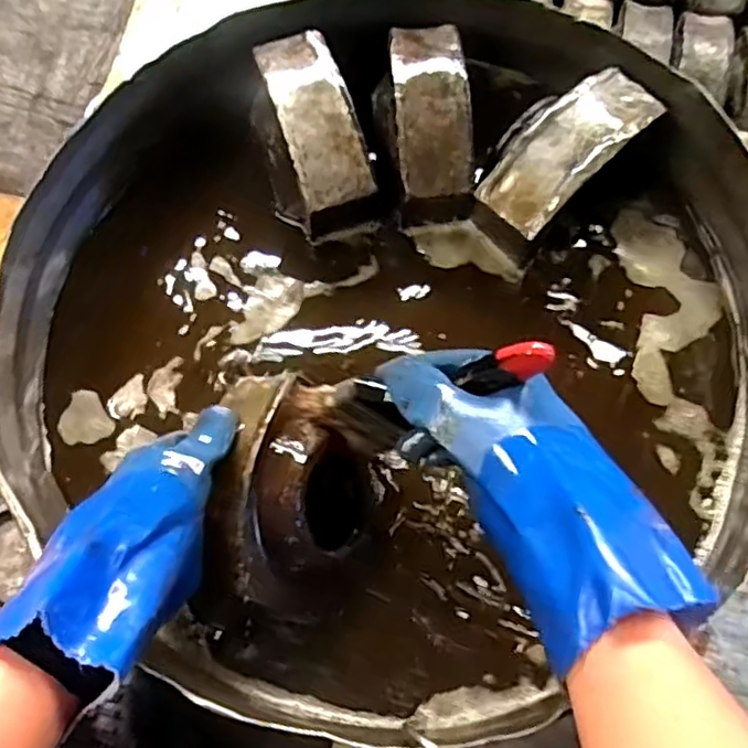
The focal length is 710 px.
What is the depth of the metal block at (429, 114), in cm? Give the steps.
Endpoints: (412, 28), (436, 223)
Physical size ≈ 16.4 cm
Size in the image = √((436 - 412)² + (223 - 28)²) = 196 px
Distance from the camera = focal length · physical size / size in the image = 710 · 16.4 / 196 = 59.4 cm
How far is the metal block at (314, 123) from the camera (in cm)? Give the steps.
Endpoints: (281, 38), (339, 236)
Physical size ≈ 16.6 cm
Size in the image = √((339 - 281)² + (236 - 38)²) = 206 px
Distance from the camera = focal length · physical size / size in the image = 710 · 16.6 / 206 = 57.2 cm
